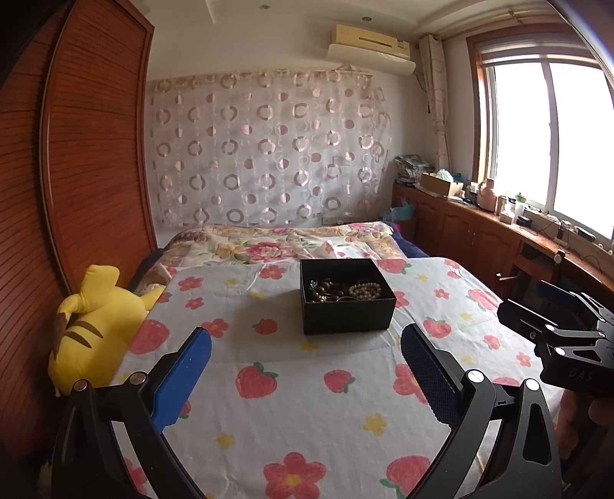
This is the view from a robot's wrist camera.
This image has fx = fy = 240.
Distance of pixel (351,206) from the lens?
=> Roughly 2.26 metres from the viewpoint.
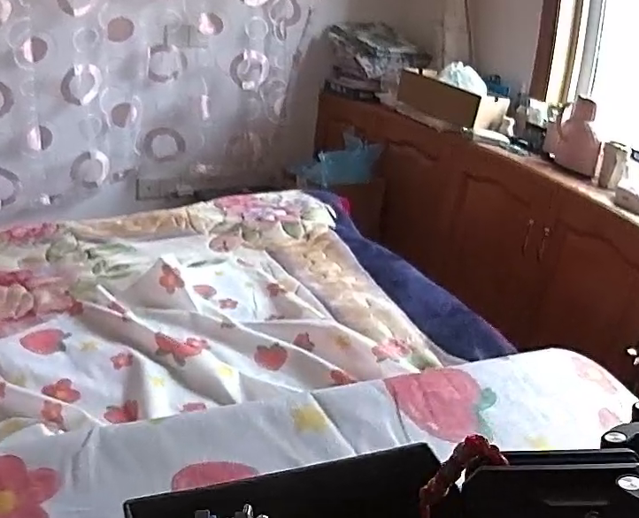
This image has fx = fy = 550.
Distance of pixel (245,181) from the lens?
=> Roughly 2.15 metres from the viewpoint.
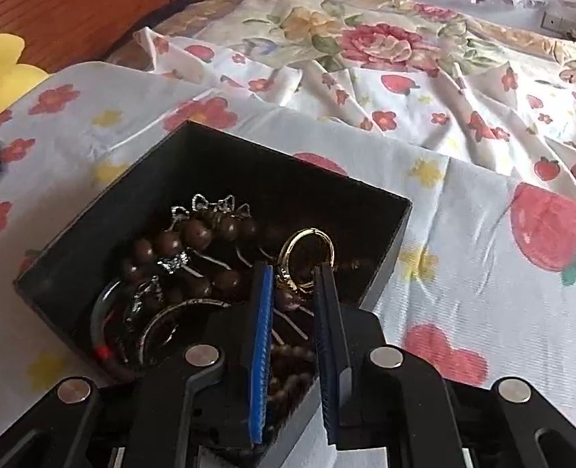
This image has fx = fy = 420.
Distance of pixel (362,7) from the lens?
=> Roughly 1.05 metres from the viewpoint.
